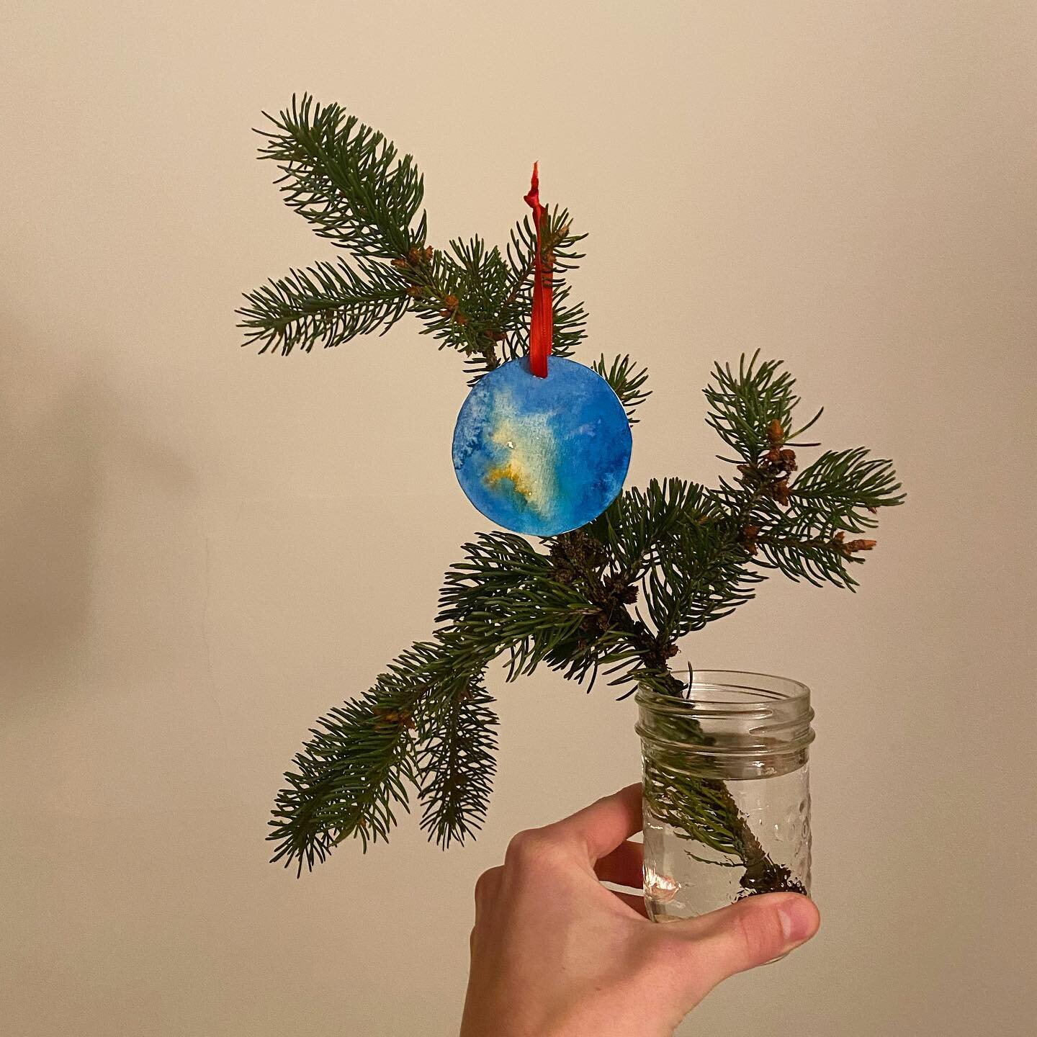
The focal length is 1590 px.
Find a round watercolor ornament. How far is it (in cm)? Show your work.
Position in the image: (542, 446)
Opposite edges: (455, 464), (629, 428)
Apparent size = √((629 − 455)² + (464 − 428)²) = 178 px
Actual size ≈ 6.4 cm
Distance from the camera = focal length × actual size ÷ apparent size = 1590 × 6.4 ÷ 178 = 57.2 cm
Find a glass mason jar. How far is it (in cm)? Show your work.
Position in the image: (724, 788)
Opposite edges: (714, 909), (732, 672)
Apparent size = √((732 − 714)² + (909 − 672)²) = 238 px
Actual size ≈ 9.6 cm
Distance from the camera = focal length × actual size ÷ apparent size = 1590 × 9.6 ÷ 238 = 64.1 cm
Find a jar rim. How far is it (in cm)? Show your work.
Position in the image: (728, 683)
Opposite edges: (636, 693), (809, 688)
Apparent size = √((809 − 636)² + (693 − 688)²) = 173 px
Actual size ≈ 7.4 cm
Distance from the camera = focal length × actual size ÷ apparent size = 1590 × 7.4 ÷ 173 = 68.0 cm
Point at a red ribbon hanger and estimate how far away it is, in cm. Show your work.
Position in the image: (540, 290)
Opposite edges: (534, 162), (542, 377)
Apparent size = √((542 − 534)² + (377 − 162)²) = 215 px
Actual size ≈ 7.8 cm
Distance from the camera = focal length × actual size ÷ apparent size = 1590 × 7.8 ÷ 215 = 57.7 cm
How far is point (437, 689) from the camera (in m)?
0.60
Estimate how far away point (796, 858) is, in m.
0.66
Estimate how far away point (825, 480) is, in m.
0.61
